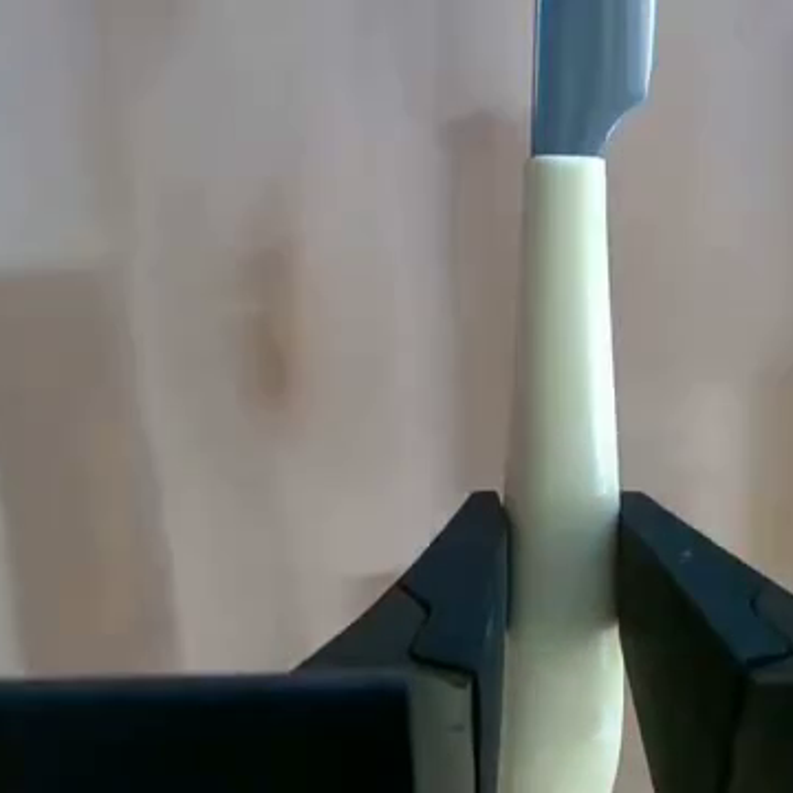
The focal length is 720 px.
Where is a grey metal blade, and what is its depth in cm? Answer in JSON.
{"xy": [593, 53], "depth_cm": 9.4}
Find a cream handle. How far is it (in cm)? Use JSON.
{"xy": [565, 331], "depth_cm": 9.4}
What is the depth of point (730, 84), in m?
0.232
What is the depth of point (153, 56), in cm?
19.2
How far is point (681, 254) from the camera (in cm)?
23.6
